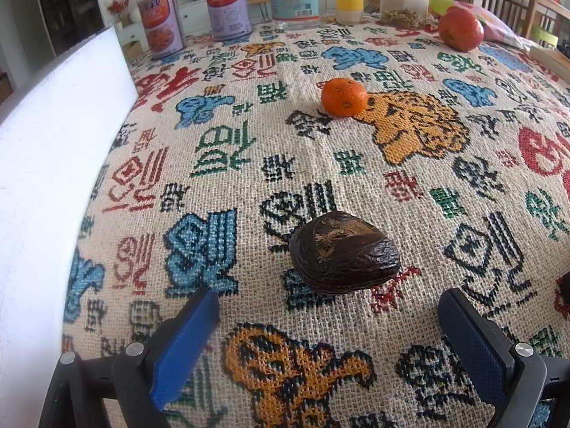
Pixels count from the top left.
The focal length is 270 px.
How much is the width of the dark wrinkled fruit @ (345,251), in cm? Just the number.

3.6

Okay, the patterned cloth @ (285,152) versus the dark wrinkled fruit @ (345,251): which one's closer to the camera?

dark wrinkled fruit

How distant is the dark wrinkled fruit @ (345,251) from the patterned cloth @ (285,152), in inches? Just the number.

3.8

